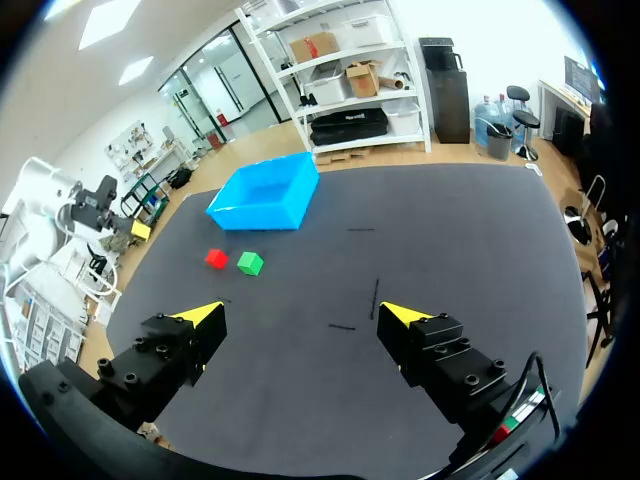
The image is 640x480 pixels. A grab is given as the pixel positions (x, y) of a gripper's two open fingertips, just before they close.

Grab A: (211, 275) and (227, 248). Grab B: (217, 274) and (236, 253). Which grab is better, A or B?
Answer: A

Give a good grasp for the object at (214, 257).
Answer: [[210, 271], [227, 250]]

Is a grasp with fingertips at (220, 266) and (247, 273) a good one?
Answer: No

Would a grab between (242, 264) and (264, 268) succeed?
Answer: Yes

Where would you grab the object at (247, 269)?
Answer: [[238, 276], [269, 257]]

